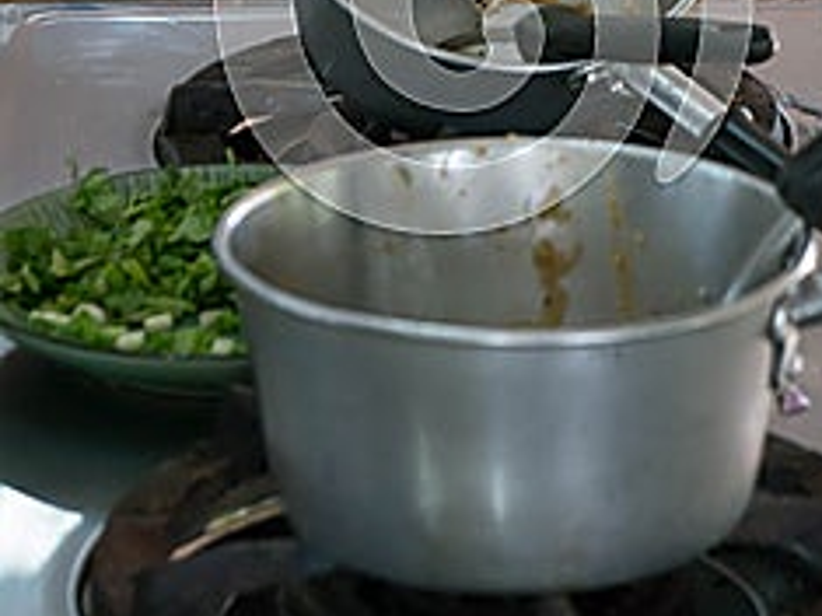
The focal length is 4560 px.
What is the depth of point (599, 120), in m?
1.818
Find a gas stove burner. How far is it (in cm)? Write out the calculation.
Pixel: (295, 110)
Endpoints: (162, 117), (785, 110)
Span in the image = √((785 - 162)² + (117 - 110)²) = 623 px
True span ≈ 26.8 cm
Distance from the camera = focal length · true span / span in the image = 4560 · 26.8 / 623 = 196.2 cm
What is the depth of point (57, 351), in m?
1.678
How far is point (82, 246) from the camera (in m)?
1.767
